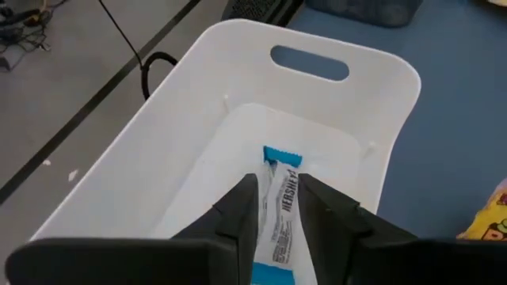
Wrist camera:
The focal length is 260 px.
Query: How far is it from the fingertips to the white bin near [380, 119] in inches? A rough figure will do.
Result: 4 inches.
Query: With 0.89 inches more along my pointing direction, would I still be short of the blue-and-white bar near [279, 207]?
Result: Yes.
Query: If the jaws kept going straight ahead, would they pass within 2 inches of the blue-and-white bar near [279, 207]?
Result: Yes.
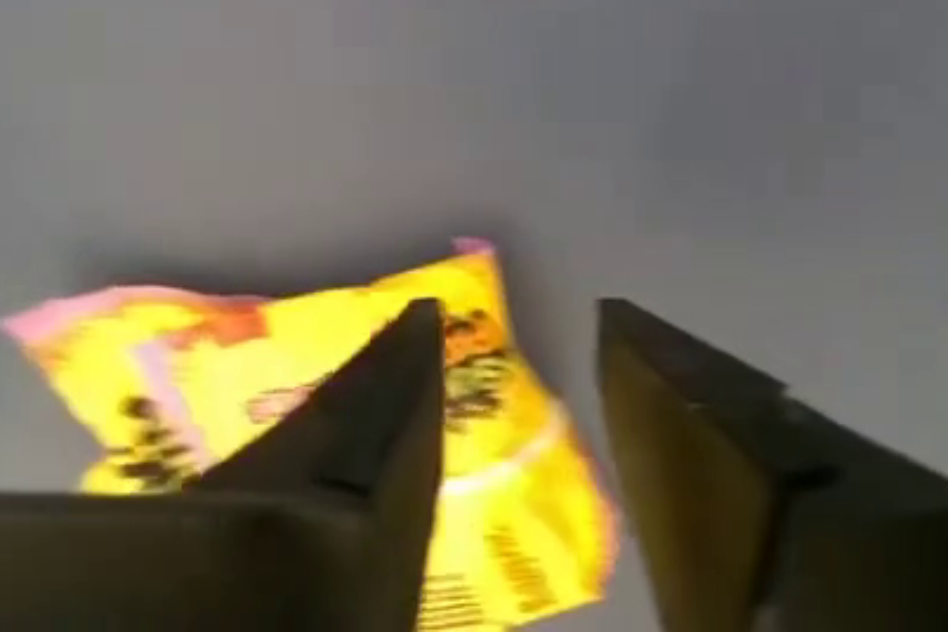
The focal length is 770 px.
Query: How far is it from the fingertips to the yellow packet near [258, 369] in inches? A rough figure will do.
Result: 2 inches.
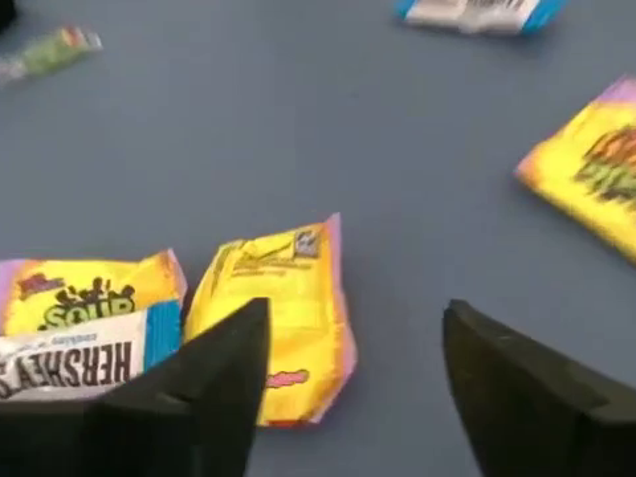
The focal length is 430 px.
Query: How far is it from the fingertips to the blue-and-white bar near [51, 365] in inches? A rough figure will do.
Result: 5 inches.
